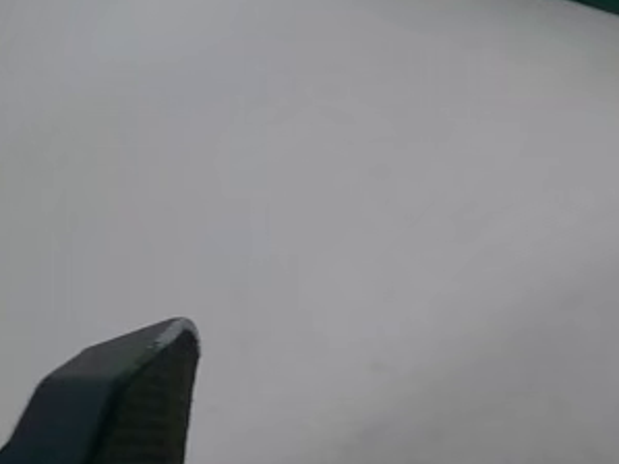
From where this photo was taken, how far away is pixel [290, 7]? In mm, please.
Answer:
250 millimeters
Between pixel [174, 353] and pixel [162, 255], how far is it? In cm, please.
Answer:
12.3 centimeters
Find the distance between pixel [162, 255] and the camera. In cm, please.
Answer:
21.5 centimeters
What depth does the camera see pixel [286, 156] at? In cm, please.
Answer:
22.1 centimeters
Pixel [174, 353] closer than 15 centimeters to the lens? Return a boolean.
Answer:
true
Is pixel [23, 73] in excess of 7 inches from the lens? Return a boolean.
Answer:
true
